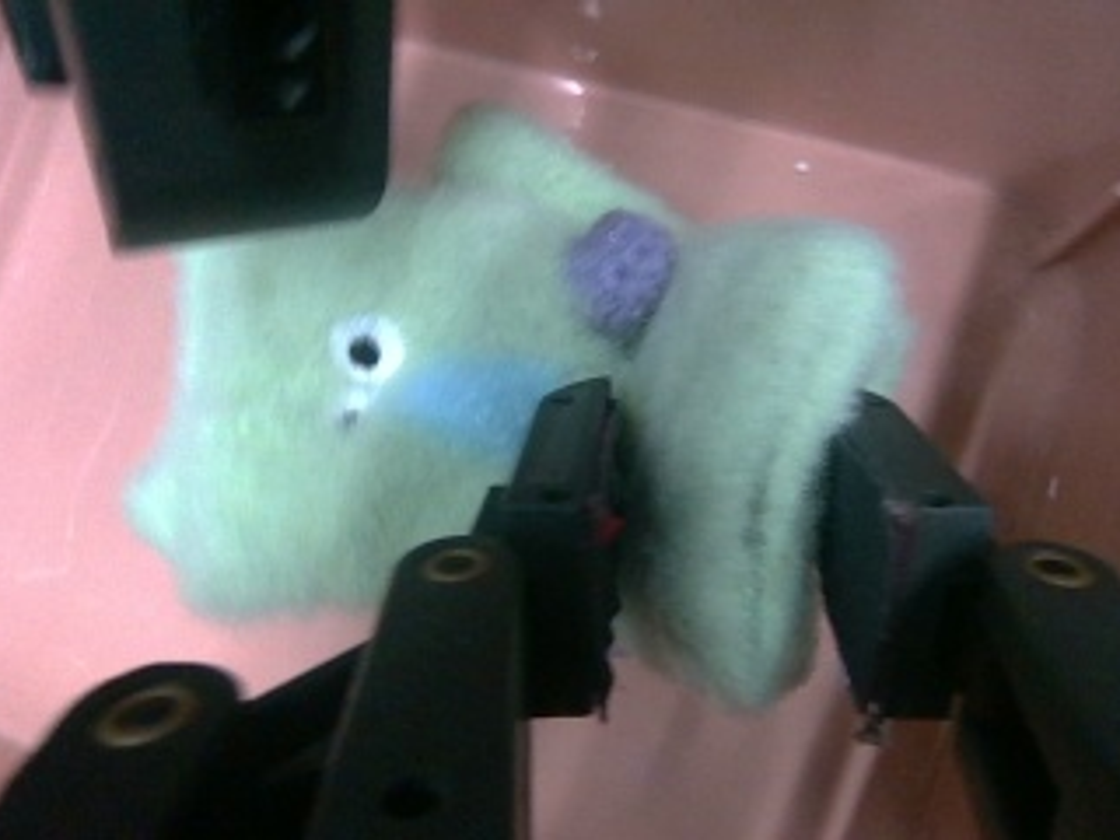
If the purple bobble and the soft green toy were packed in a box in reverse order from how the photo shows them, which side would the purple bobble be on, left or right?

left

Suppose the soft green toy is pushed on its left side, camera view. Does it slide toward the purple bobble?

yes

